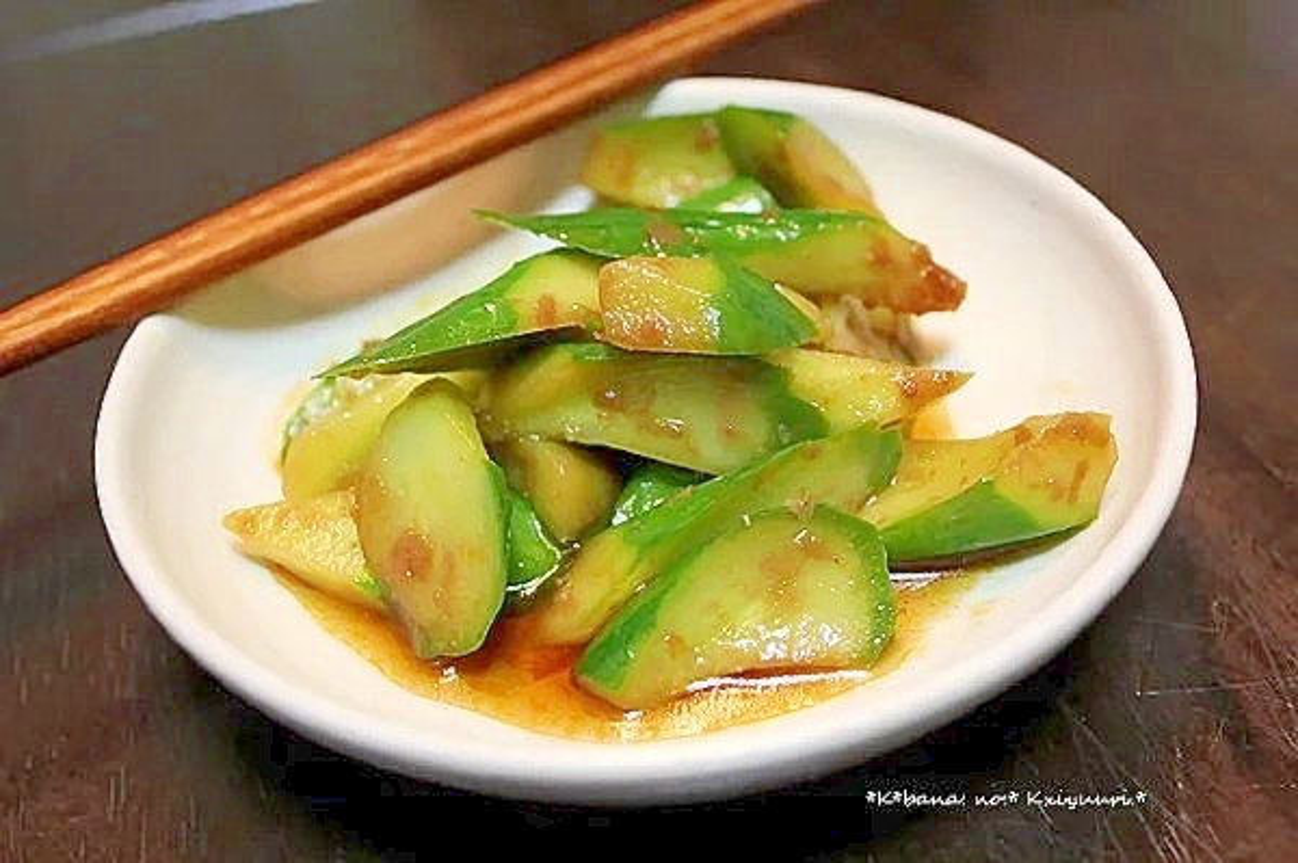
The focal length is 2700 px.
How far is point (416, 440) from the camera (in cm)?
34.4
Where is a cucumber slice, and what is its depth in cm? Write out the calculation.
Location: (769, 247)
Opposite edges: (479, 213), (963, 282)
Size in pixels = sqrt((963 - 479)^2 + (282 - 213)^2) = 489 px
Real size ≈ 6.8 cm
Distance from the camera = focal length * real size / size in pixels = 2700 * 6.8 / 489 = 37.5 cm
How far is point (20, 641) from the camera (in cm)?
37.9
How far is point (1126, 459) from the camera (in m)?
0.352
